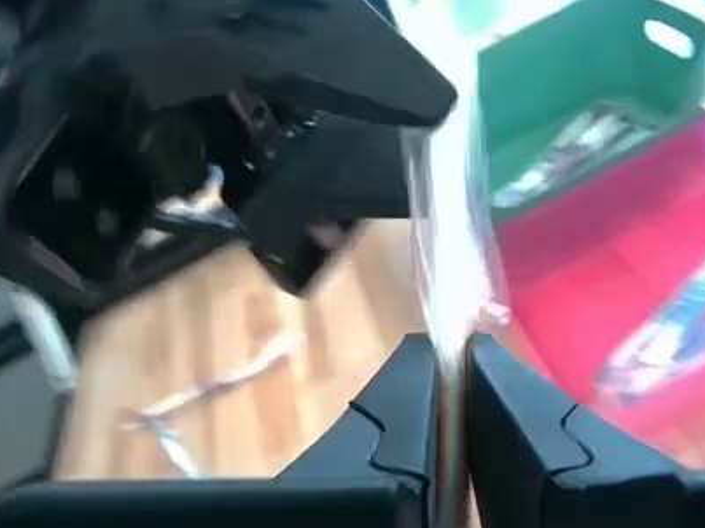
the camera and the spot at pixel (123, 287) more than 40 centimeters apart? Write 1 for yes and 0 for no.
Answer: 1
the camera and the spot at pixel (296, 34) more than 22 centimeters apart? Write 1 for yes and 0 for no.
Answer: 0
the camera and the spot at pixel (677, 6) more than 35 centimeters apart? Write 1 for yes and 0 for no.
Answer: 1
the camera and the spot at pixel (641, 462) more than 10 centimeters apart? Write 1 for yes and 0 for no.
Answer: 0
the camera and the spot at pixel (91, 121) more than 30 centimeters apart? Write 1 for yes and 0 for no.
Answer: 0
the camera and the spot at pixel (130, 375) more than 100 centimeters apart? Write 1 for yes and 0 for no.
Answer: 0
